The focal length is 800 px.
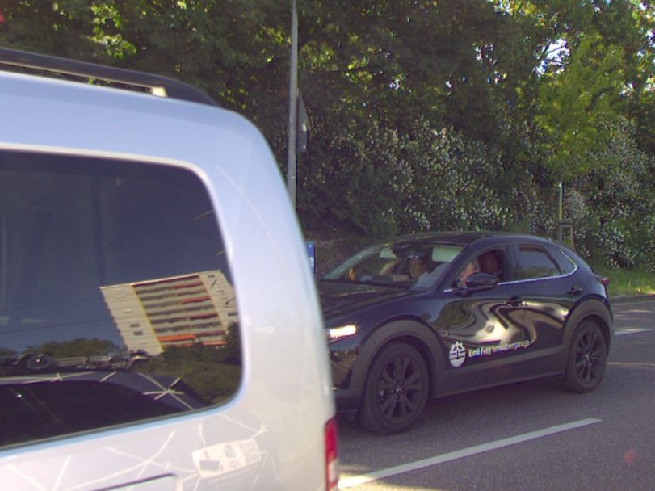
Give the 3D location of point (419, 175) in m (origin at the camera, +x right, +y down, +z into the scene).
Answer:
(2.44, -1.78, 21.24)

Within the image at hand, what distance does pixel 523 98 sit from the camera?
94.4 feet

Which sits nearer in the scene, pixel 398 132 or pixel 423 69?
pixel 423 69

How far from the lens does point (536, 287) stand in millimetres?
7324

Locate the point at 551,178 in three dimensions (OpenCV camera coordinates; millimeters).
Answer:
(7042, -2054, 25382)

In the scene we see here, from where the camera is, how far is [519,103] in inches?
1005

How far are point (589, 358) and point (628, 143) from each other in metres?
21.8

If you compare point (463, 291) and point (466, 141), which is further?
point (466, 141)

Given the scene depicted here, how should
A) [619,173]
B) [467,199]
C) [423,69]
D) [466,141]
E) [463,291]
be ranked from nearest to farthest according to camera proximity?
[463,291], [423,69], [467,199], [466,141], [619,173]

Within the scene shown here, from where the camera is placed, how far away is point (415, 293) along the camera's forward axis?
6445 millimetres

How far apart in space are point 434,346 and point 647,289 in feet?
47.9

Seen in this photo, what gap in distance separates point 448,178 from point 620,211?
806cm

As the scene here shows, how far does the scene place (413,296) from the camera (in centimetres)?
627

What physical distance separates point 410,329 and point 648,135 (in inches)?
1048

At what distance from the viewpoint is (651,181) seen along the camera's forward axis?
95.2 feet

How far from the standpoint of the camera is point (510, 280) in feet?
23.0

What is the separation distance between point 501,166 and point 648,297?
6066 mm

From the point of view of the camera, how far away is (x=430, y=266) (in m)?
8.00

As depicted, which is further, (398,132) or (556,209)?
(556,209)

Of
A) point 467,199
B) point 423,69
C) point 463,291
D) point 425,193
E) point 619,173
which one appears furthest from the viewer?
point 619,173

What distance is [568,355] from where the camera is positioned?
7498 mm

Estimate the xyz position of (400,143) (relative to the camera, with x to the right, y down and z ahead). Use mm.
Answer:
(1924, -2585, 21094)

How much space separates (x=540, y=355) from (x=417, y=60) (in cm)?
878
